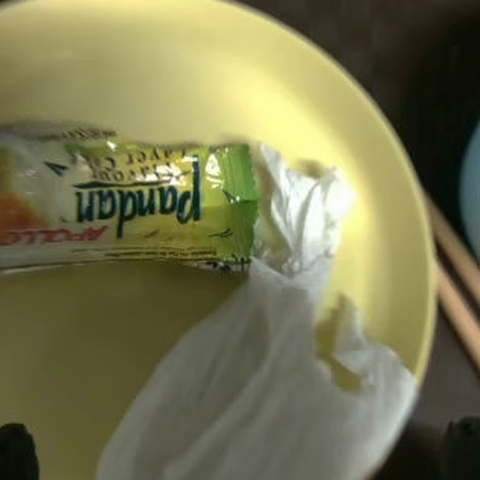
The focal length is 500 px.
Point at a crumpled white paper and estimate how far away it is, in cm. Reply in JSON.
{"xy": [264, 380], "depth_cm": 12.8}
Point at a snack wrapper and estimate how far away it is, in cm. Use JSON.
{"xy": [22, 218], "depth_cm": 15.3}
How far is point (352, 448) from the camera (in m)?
0.125
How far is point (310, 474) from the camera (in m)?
0.120
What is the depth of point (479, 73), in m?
0.191
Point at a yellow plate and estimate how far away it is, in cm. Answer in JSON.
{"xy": [98, 332], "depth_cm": 15.9}
